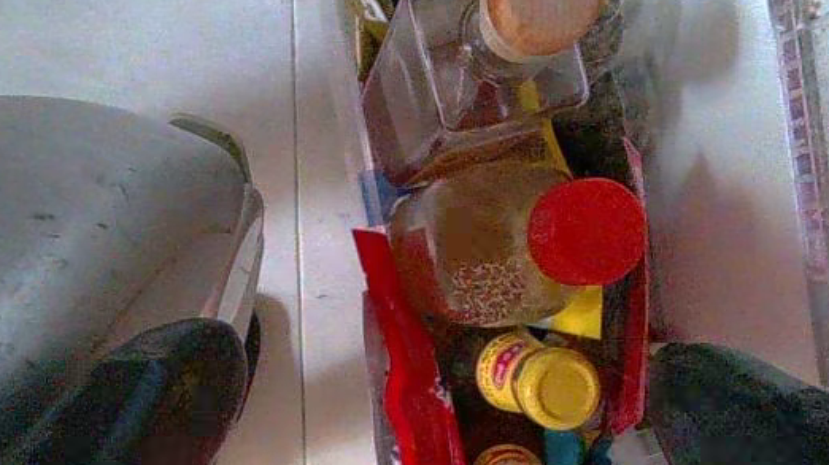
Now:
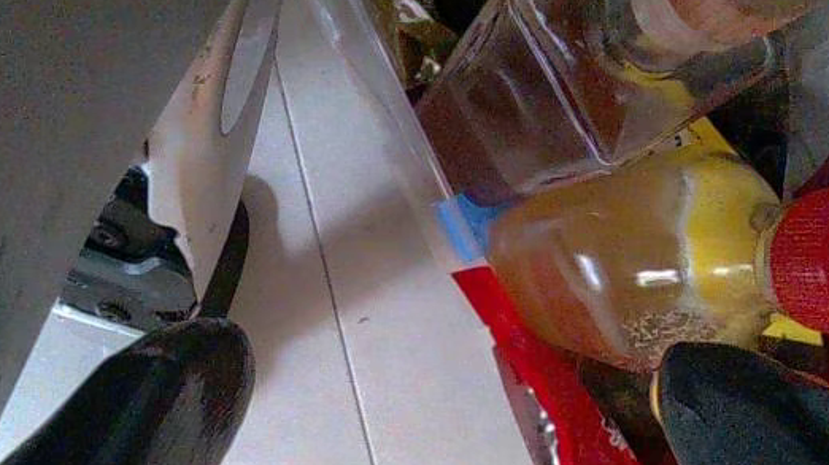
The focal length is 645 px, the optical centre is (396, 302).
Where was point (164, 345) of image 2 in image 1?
on the gripper
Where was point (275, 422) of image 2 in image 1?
hidden
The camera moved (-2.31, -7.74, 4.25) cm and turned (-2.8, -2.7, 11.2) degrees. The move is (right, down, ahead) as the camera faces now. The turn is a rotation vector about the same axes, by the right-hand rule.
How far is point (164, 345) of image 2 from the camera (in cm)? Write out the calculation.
Same point in image 1: it moves with the camera, so can't triangulate
Estimated depth ≈ 7.8 cm
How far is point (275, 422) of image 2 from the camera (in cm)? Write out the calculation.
Same point in image 1: hidden, so can't triangulate
Estimated depth ≈ 57.8 cm
